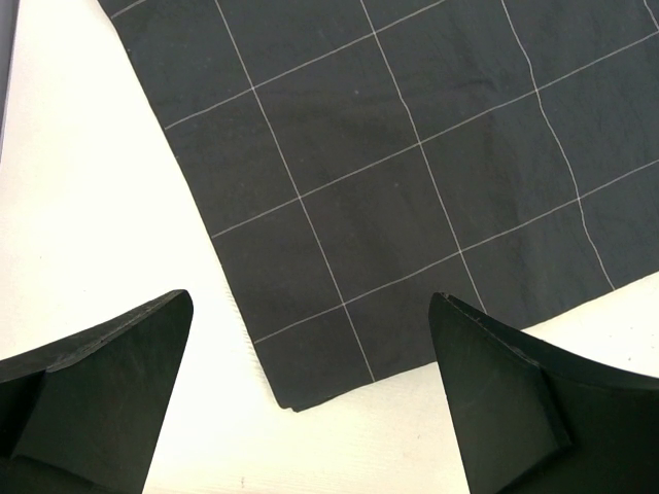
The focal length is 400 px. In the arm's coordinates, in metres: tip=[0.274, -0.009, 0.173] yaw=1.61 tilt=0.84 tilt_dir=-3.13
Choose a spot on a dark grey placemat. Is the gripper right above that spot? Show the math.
Dark grey placemat: pixel (381, 153)
Spot straight below the gripper: (312, 267)
Offset right in the image: about 0.051 m
Offset up in the image: about 0.085 m
Image right, in the arm's axes = (cos(yaw), sin(yaw)) = (cos(1.61), sin(1.61)) = (-0.039, 0.999)
Image up, in the arm's axes = (-sin(yaw), cos(yaw)) = (-0.999, -0.039)
Move = offset right * image right + offset up * image up = 0.051 * (-0.039, 0.999) + 0.085 * (-0.999, -0.039) = (-0.087, 0.048) m
Goal = tip + move = (0.274, -0.009) + (-0.087, 0.048) = (0.187, 0.039) m
Distance to move = sqrt((-0.087)^2 + 0.048^2) = 0.099 m
Lined up (within 0.02 m)? 0.099 >= 0.02, so no
